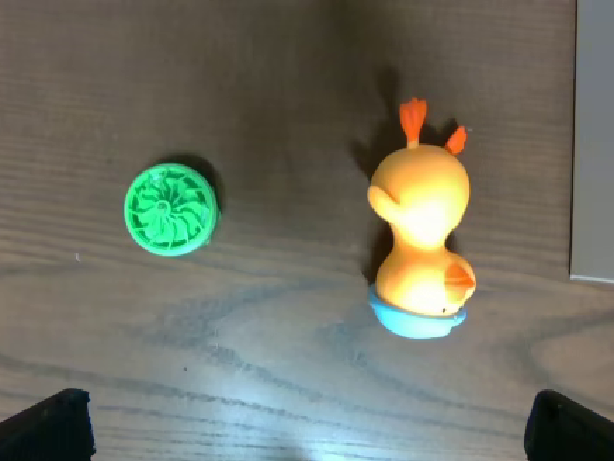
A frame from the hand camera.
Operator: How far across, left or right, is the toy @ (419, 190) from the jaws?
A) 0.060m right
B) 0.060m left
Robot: A
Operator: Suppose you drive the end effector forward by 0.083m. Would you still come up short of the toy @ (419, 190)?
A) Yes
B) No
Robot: A
